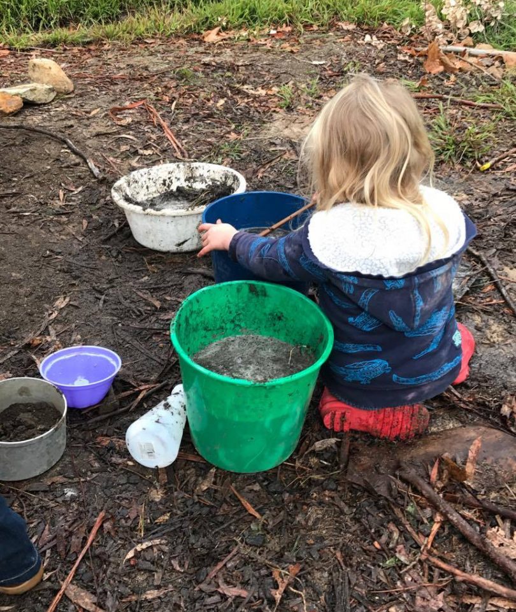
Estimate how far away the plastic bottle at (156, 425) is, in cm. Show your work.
Edges: (126, 447), (184, 397)
Physical span ≈ 27.2 cm
Span in the image = sqrt((184 - 126)^2 + (447 - 397)^2) = 77 px
Focal length ≈ 590 px
Distance = focal length * physical span / span in the image = 590 * 27.2 / 77 = 208.4 cm
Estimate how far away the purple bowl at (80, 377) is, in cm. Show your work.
Edges: (38, 368), (121, 368)
Physical span ≈ 33.8 cm
Span in the image = 121 - 38 = 83 px
Distance = focal length * physical span / span in the image = 590 * 33.8 / 83 = 240.3 cm
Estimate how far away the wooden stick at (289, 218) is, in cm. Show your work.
Edges: (260, 236), (315, 200)
Physical span ≈ 24.8 cm
Span in the image = sqrt((315 - 260)^2 + (236 - 200)^2) = 66 px
Distance = focal length * physical span / span in the image = 590 * 24.8 / 66 = 221.7 cm
